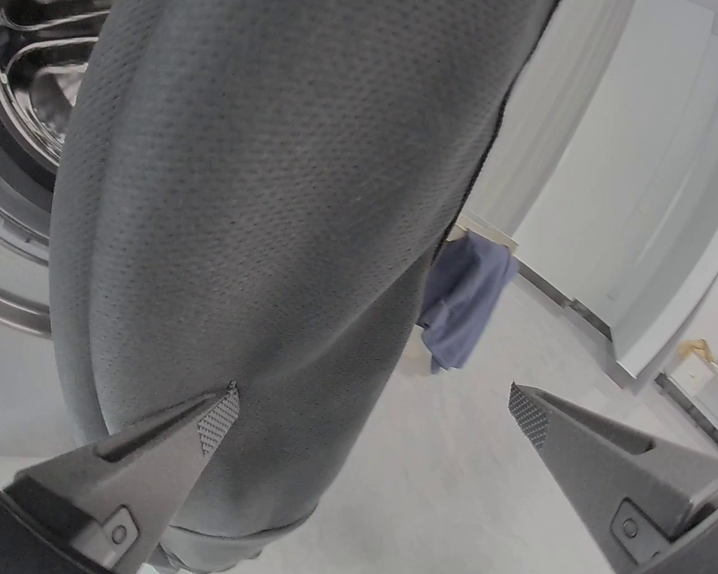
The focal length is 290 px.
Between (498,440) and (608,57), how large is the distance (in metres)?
2.628

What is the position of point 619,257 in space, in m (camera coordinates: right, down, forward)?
(1.922, -0.152, 1.663)

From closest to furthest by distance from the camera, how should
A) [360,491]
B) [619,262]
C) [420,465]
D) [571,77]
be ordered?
[360,491], [420,465], [571,77], [619,262]

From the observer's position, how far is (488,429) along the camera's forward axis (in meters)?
0.637

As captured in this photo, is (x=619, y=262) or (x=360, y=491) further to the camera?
(x=619, y=262)

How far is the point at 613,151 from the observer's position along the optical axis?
5.028 feet

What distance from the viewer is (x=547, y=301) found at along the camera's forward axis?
1869 mm

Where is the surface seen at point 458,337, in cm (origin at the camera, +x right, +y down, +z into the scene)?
(20.2, 10.7, 57.7)

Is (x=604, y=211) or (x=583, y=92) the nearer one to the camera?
(x=583, y=92)

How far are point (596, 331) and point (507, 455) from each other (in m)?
1.956

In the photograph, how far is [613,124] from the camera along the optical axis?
147.6 cm

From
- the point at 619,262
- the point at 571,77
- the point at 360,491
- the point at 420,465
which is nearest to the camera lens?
the point at 360,491

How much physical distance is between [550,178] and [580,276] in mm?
801

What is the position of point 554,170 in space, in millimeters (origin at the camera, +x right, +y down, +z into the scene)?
(1537, -876, 1869)

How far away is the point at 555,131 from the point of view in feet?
4.975

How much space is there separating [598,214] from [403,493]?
7.540 ft

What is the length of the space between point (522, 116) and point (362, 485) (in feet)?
5.573

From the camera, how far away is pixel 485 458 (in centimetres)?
56.0

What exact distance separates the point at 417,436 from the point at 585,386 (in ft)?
3.363

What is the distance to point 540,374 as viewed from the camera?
98.1 centimetres

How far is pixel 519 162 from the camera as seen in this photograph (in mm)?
1528

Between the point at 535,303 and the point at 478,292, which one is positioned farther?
the point at 535,303

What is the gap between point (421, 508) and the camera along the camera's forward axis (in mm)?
418
